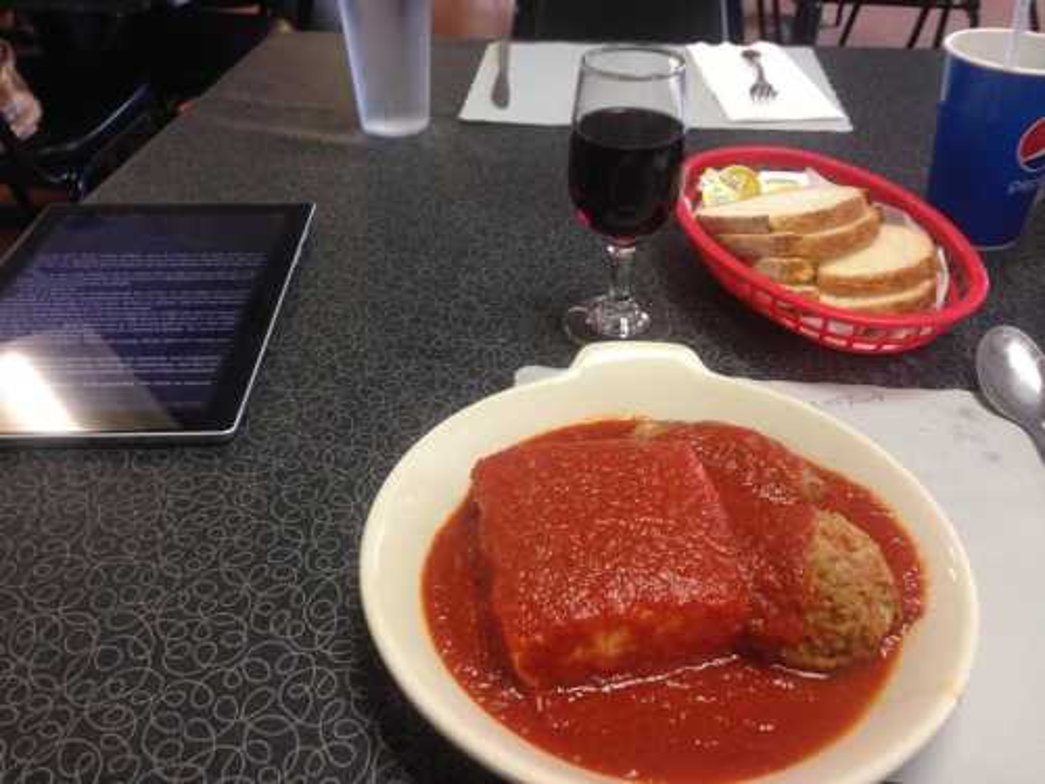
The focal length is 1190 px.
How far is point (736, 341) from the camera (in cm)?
73.6
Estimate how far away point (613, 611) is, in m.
0.510
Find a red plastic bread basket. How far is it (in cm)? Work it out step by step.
Position in the image: (818, 312)
Endpoints: (682, 197), (970, 312)
Size in the image = sqrt((970 - 682)**2 + (312 - 197)**2) = 310 px
True size ~ 18.4 cm
Distance = focal length * true size / size in the image = 1190 * 18.4 / 310 = 70.6 cm
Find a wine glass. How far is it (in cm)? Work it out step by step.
Position in the image: (623, 170)
Endpoints: (605, 339), (636, 47)
Size in the image = sqrt((636 - 605)**2 + (339 - 47)**2) = 294 px
True size ~ 17.2 cm
Distance = focal length * true size / size in the image = 1190 * 17.2 / 294 = 69.6 cm
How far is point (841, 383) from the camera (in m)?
0.700
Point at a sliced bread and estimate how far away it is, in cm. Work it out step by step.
Position in the image: (786, 212)
Endpoints: (699, 220), (866, 201)
Size in the image = sqrt((866 - 699)**2 + (220 - 201)**2) = 168 px
True size ~ 10.6 cm
Distance = focal length * true size / size in the image = 1190 * 10.6 / 168 = 75.1 cm
